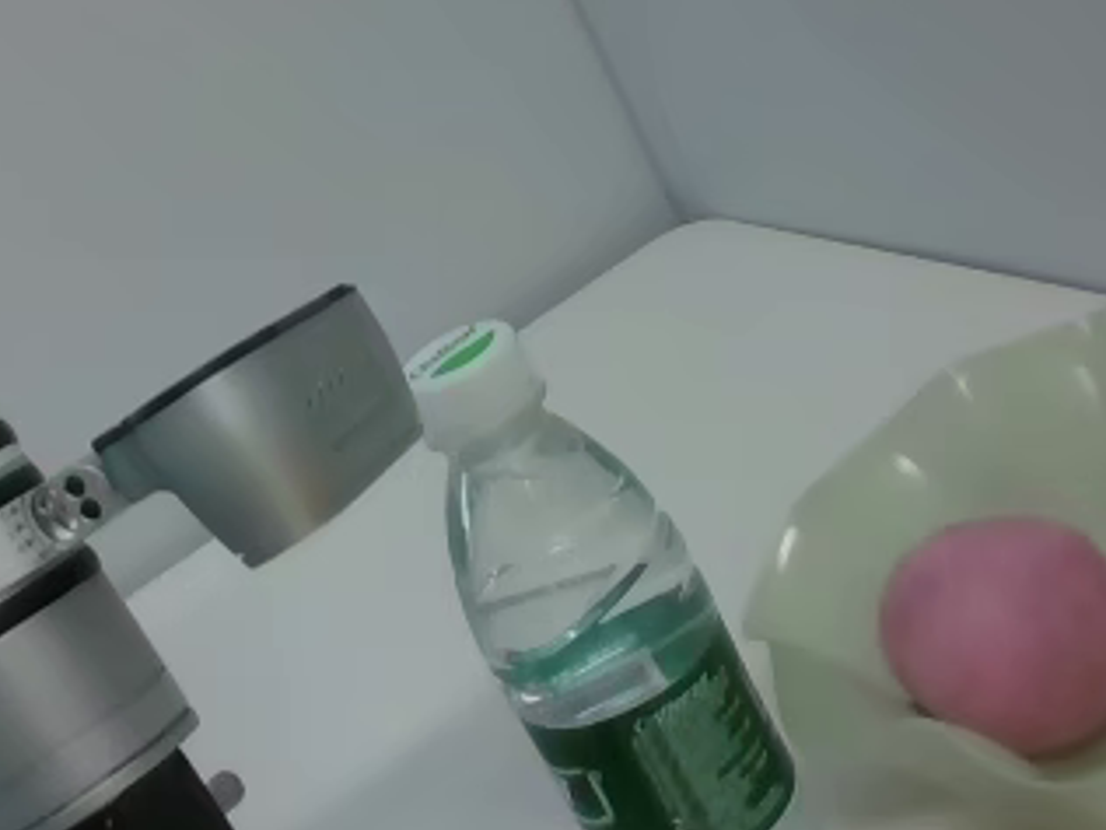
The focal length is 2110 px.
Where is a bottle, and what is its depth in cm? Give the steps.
Position in the image: (600, 628)
Edges: (505, 689), (701, 579)
Apparent size = sqrt((701 - 505)**2 + (689 - 579)**2) = 225 px
Actual size ~ 5.7 cm
Depth = focal length * actual size / apparent size = 2110 * 5.7 / 225 = 53.5 cm
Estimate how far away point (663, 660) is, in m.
0.530
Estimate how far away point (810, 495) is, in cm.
63.6
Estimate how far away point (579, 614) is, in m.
0.527
